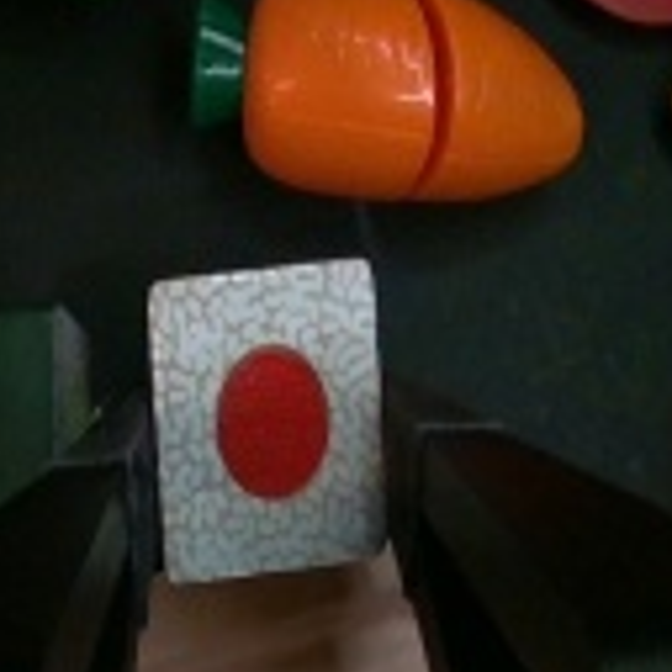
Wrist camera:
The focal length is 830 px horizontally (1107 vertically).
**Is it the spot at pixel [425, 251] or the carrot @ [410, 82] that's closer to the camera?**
the carrot @ [410, 82]

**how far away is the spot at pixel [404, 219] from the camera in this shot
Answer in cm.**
17.7 cm

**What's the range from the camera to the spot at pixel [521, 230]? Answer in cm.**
18.0 cm

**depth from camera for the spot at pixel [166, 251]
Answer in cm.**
16.9 cm

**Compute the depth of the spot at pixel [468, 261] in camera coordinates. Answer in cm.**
17.8 cm

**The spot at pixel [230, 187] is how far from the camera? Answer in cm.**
17.3 cm

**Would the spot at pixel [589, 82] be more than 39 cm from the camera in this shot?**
no

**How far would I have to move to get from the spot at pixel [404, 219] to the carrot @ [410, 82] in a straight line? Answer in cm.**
2.9 cm

